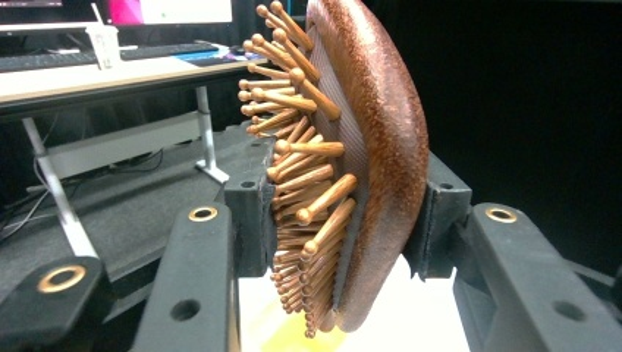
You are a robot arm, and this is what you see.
longest dimension the cup
13.0 cm
